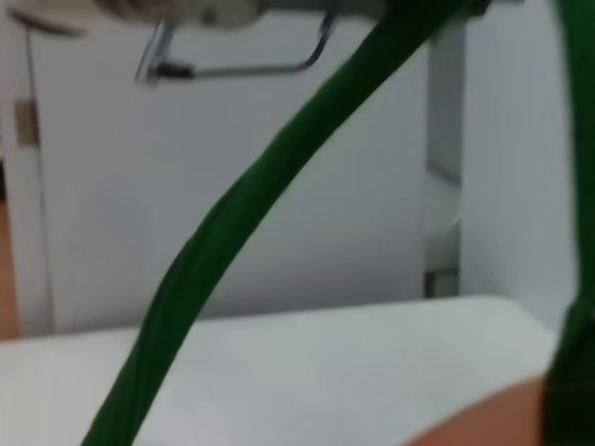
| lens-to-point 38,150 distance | 0.769 metres |
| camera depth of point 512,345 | 0.772 metres |
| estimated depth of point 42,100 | 0.754 metres |
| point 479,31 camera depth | 0.871 metres |
